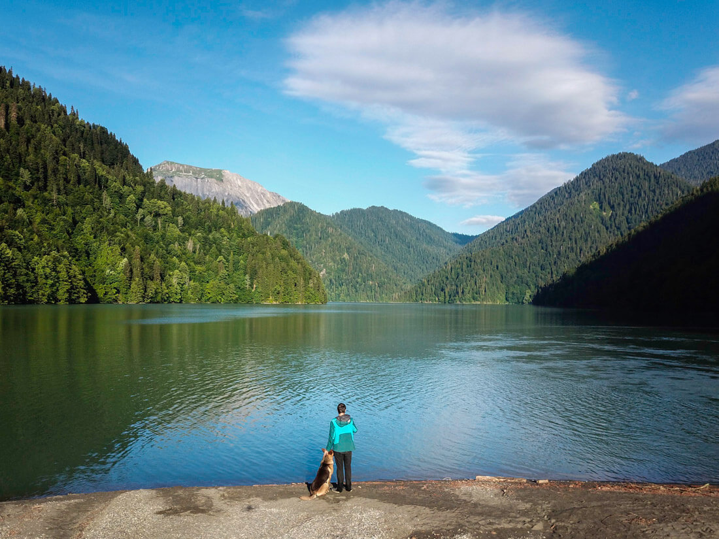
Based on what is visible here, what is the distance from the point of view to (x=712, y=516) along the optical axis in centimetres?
1645

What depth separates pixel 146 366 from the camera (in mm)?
52656

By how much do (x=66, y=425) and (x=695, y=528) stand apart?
33384 millimetres

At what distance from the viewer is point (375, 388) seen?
45.3 metres

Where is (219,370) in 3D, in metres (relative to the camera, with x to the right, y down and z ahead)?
(-15.38, 11.11, 51.81)

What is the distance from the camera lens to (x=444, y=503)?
1811 cm

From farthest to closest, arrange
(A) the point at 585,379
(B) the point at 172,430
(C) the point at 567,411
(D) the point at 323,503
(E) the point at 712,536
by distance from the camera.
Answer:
(A) the point at 585,379, (C) the point at 567,411, (B) the point at 172,430, (D) the point at 323,503, (E) the point at 712,536

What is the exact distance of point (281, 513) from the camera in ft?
55.6

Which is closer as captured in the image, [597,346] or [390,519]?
[390,519]

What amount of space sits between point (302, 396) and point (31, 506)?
24.8m

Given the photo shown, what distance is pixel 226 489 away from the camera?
20.0 meters

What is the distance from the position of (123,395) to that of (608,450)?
3581 centimetres

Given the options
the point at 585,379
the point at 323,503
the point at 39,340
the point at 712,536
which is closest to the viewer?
the point at 712,536

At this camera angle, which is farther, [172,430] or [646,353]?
[646,353]

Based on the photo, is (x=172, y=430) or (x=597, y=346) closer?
(x=172, y=430)

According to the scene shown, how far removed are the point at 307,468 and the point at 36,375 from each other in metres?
34.2

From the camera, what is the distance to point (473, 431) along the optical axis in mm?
31703

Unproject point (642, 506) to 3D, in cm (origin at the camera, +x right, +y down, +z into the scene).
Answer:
(1058, 886, 1764)

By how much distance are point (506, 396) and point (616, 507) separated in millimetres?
25508

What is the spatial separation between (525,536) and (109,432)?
25575mm

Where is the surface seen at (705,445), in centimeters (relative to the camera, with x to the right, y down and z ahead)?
(2078, 1059, 2836)

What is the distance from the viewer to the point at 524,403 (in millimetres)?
39938

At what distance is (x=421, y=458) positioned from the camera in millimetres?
26312
